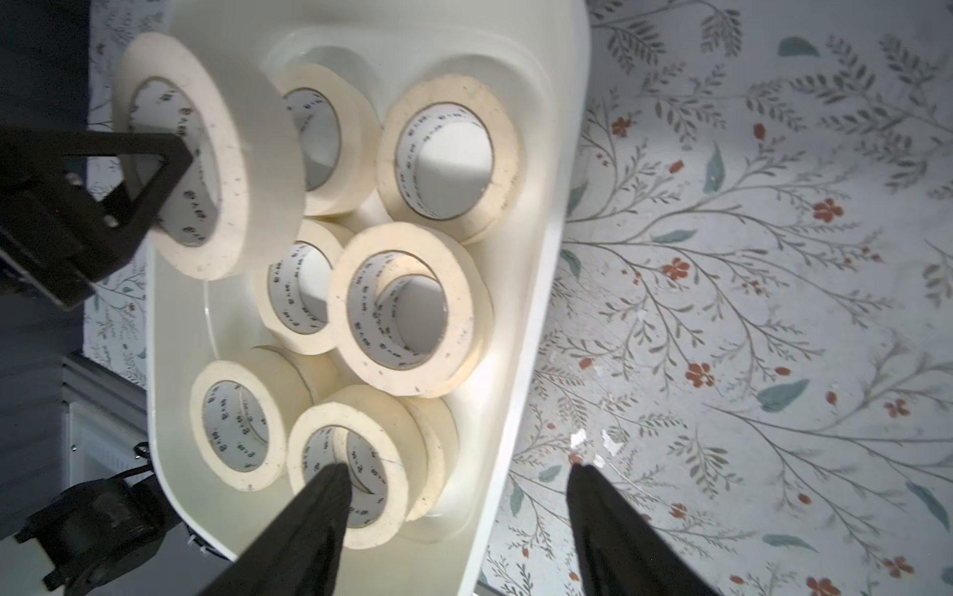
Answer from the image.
Question: How far left/right must the TCP travel to sit in line with the cream art tape roll at column 230, row 216?
(A) 5.1 inches right
(B) 5.1 inches left
Answer: (B) 5.1 inches left

Question: Say whether I should move up or down, in my camera's view, to point at the cream art tape roll at column 230, row 216.
(A) up
(B) down
Answer: (A) up

Question: Can you tell how far the cream art tape roll at column 230, row 216 is from the camera?
(A) 7.2 inches
(B) 3.5 inches
Answer: (A) 7.2 inches

